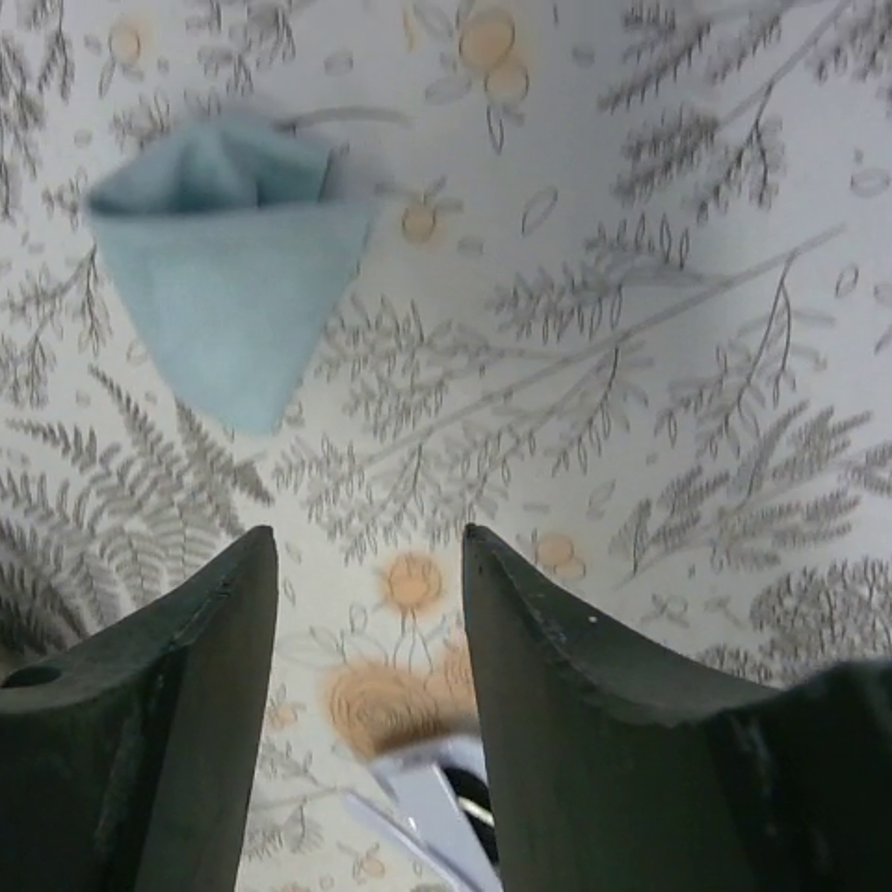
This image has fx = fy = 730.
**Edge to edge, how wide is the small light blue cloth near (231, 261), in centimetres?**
6.4

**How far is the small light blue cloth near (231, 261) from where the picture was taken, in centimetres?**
17.5

